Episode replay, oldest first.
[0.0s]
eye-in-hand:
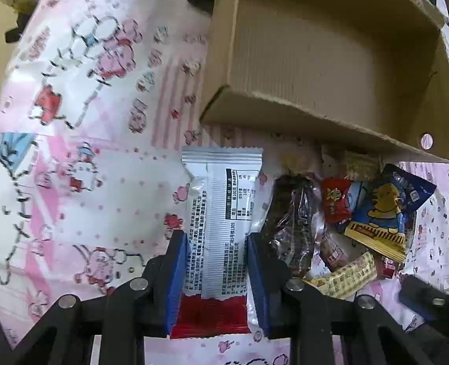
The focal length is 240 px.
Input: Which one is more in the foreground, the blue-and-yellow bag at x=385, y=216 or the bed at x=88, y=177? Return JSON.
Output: {"result": "bed"}
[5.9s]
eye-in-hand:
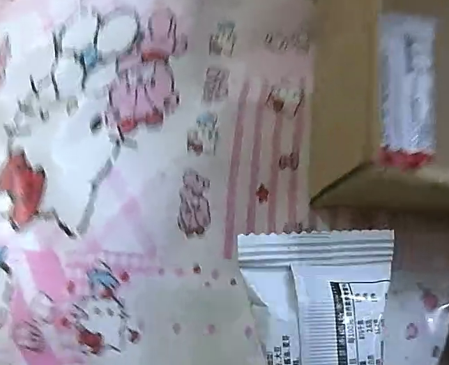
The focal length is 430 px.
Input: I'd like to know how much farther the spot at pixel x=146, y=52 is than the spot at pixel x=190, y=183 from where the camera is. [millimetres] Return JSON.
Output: {"result_mm": 33}
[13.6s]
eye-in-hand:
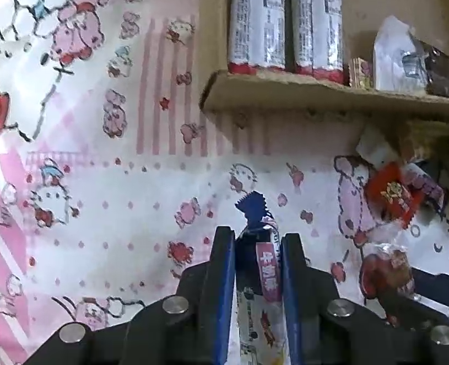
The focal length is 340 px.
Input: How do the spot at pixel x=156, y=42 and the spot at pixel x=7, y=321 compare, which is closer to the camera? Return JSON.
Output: {"result": "spot at pixel x=7, y=321"}
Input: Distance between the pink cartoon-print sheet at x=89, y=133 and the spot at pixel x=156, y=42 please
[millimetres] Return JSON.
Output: {"result_mm": 76}
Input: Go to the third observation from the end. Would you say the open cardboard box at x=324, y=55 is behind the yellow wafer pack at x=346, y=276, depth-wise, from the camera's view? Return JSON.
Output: {"result": true}
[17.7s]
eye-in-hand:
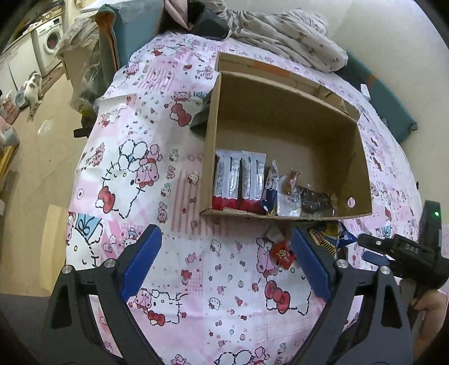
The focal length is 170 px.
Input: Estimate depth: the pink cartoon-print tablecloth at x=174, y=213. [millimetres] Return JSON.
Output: {"result_mm": 234}
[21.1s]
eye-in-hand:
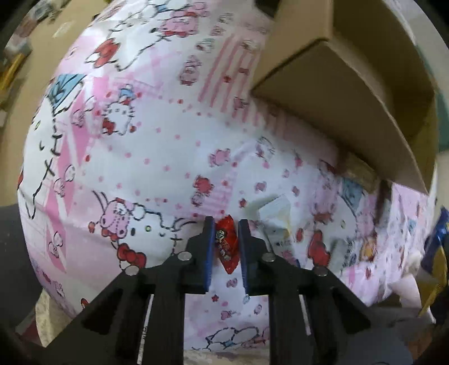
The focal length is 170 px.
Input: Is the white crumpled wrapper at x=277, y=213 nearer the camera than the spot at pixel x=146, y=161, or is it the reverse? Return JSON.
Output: {"result": "spot at pixel x=146, y=161"}
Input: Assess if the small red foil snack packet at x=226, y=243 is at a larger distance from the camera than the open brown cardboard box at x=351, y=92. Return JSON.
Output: {"result": true}
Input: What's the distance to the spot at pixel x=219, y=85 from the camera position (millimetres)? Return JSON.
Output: {"result_mm": 124}
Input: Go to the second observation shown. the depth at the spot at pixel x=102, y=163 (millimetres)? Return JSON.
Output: {"result_mm": 203}
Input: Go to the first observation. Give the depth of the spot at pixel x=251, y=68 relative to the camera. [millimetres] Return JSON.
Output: {"result_mm": 215}
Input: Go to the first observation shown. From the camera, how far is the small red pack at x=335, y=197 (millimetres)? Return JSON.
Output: {"result_mm": 204}
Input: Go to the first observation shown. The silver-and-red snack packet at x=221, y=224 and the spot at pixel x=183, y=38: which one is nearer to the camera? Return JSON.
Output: {"result": "silver-and-red snack packet at x=221, y=224"}
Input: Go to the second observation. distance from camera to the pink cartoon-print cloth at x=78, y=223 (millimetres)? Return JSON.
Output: {"result_mm": 191}
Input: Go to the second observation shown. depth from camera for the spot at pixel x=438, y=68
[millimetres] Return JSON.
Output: {"result_mm": 209}
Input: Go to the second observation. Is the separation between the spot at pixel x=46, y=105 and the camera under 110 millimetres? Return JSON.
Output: {"result": false}
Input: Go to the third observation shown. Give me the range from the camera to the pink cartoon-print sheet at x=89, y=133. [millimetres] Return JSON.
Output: {"result_mm": 191}
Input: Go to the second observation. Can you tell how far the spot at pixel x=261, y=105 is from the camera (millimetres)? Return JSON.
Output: {"result_mm": 217}
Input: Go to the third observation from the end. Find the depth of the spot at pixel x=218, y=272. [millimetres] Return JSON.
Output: {"result_mm": 97}
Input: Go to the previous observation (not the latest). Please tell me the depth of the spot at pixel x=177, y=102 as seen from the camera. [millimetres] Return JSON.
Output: {"result_mm": 329}
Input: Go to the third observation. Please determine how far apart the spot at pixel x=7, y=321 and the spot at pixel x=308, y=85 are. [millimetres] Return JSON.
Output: {"result_mm": 213}
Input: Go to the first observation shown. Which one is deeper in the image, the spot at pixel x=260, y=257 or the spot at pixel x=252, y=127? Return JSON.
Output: {"result": "spot at pixel x=252, y=127"}
